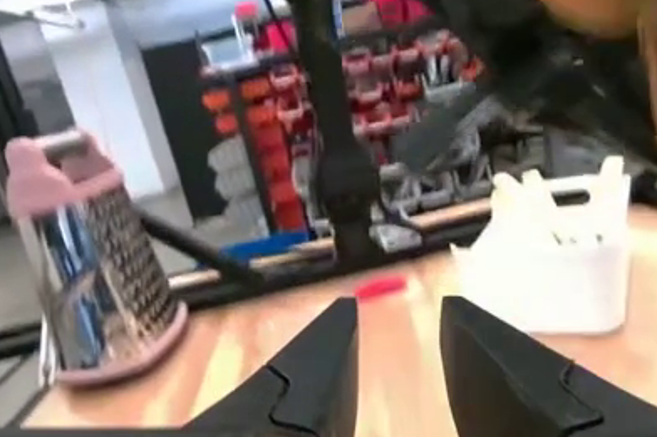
Suppose the arm on whichever side of the frame is closer handles the grater. Is that the left-side arm?
Yes.
Suppose the lens faces north horizontally: is the grater more to the west or east of the image centre?
West.
